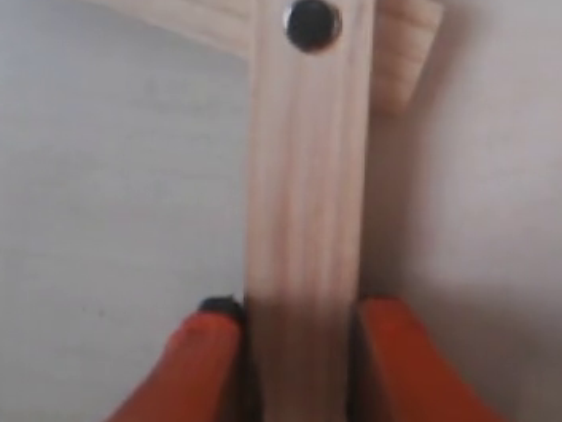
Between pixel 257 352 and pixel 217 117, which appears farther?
pixel 217 117

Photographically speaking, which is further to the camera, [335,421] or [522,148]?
[522,148]

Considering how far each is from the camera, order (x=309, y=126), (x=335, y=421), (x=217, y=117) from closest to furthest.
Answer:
(x=335, y=421), (x=309, y=126), (x=217, y=117)

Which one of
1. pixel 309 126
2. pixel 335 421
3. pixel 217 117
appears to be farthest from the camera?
pixel 217 117

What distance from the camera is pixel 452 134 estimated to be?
0.402 ft

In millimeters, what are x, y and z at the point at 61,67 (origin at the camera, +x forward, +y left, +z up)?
(127, 36, 23)

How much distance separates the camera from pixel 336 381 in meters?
0.092

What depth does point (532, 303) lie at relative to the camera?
0.414 feet

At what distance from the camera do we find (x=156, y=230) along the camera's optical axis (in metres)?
0.131

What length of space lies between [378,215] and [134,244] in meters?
0.041

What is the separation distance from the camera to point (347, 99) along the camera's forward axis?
0.104m

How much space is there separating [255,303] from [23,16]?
0.198 feet

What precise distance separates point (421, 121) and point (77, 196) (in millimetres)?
58

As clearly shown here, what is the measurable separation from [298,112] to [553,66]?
4.3 centimetres

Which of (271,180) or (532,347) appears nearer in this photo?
(271,180)

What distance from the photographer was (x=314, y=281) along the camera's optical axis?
0.361 ft

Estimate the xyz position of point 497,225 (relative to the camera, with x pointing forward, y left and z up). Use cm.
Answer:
(12.5, -3.4, -0.2)

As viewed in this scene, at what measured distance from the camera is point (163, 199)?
13.0 centimetres

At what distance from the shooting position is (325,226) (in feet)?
0.355

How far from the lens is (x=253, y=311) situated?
0.112 meters

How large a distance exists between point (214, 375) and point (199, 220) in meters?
0.042

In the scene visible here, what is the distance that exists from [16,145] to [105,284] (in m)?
0.027

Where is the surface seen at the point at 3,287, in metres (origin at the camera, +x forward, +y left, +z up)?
(0.136, 0.047, -0.013)
